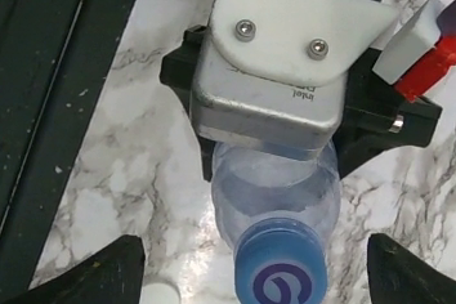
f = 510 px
<question>what sideways move puts the gripper in line with the blue cap seen at (x=277, y=284)? Measure in inches. Reply in plain English.</question>
<answer>The side offset from the fingertips to the blue cap seen at (x=277, y=284) works out to 0.3 in right.</answer>
<question>Is 0.91 in more than the distance from the fingertips to the blue-labelled bottle seen at (x=273, y=197)? Return a boolean.</question>
<answer>False</answer>
